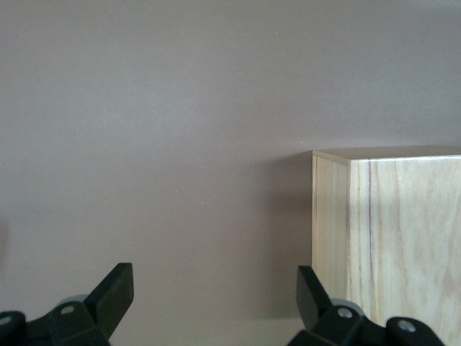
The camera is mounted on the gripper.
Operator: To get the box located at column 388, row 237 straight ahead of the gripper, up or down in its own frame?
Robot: down
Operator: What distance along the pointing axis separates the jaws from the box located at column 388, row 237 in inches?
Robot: 10.0 inches
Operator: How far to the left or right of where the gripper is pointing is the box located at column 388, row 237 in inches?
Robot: 9.7 inches right
